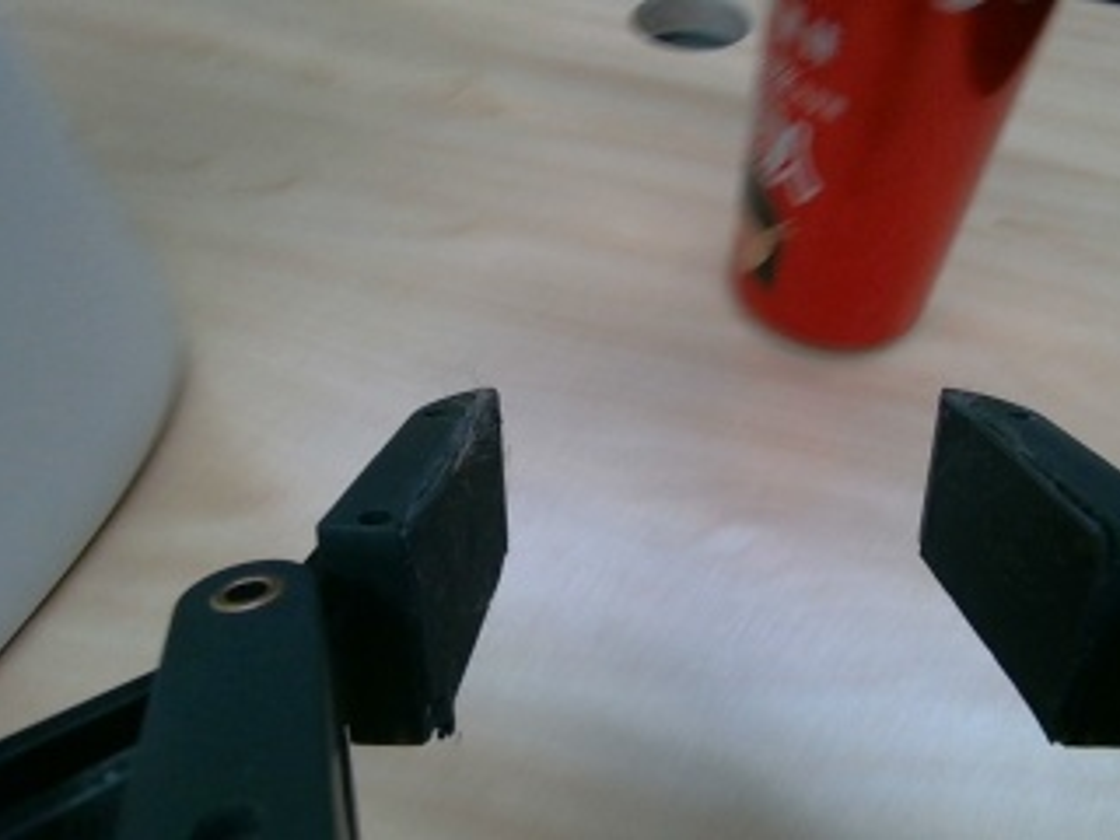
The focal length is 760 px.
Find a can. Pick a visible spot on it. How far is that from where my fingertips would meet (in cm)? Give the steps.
Where the fingertips would meet: at (713, 463), depth: about 11.2 cm
Can: at (887, 75), depth: about 15.3 cm
Forward = object depth - fingertip depth = 15.3 - 11.2 = 4.1 cm
Right of the fingertips: about 3.8 cm
Down from the fingertips: about -7.6 cm
Straight-line distance = sqrt(forward^2 + right^2 + down^2) = sqrt(4.1^2 + 3.8^2 + (-7.6)^2) = 9.4 cm
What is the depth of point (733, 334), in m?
0.21
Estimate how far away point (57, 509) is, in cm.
15.3
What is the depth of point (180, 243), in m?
0.22
